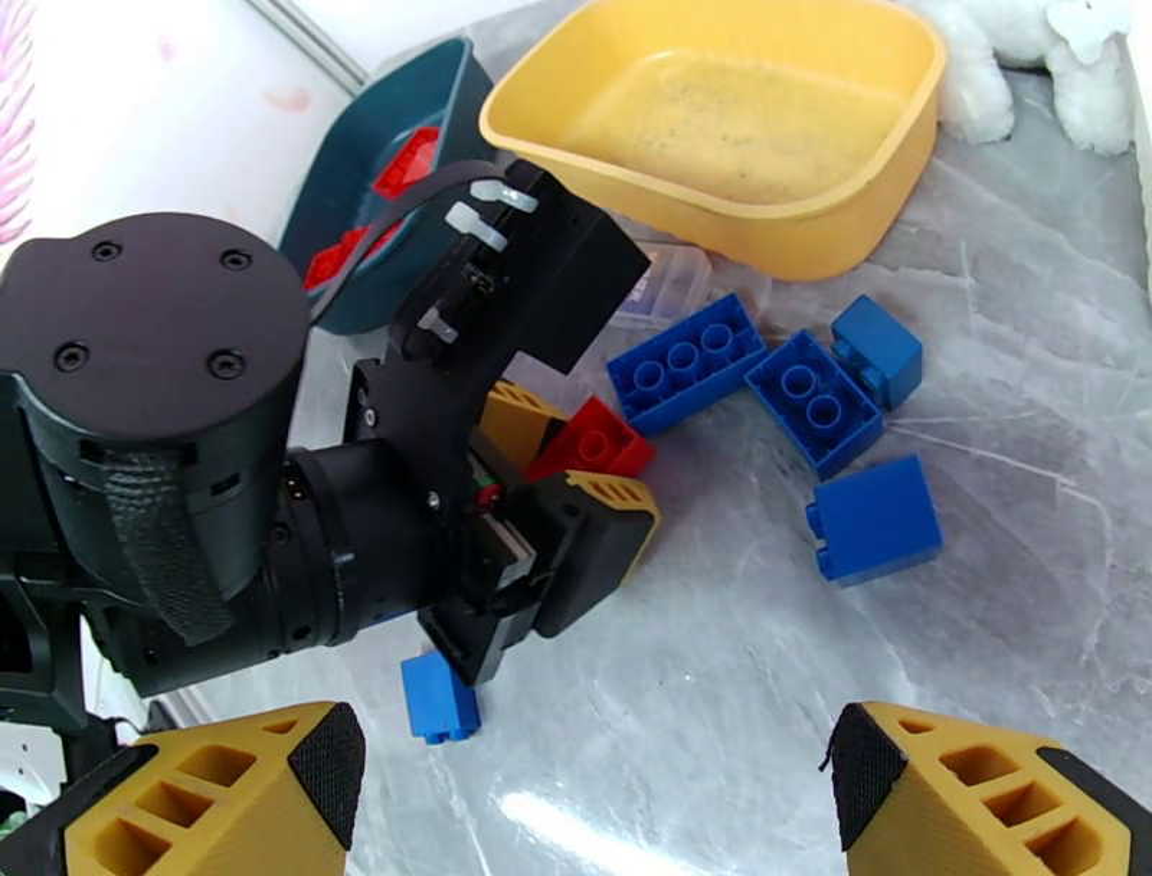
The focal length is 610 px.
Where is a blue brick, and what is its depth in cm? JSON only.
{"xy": [697, 360], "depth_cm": 23.9}
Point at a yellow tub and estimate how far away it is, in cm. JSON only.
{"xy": [758, 128], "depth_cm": 29.1}
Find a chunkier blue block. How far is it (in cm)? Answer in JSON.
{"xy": [441, 706], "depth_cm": 24.9}
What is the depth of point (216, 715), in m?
0.354
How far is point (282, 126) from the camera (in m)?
0.614
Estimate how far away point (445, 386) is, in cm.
15.7
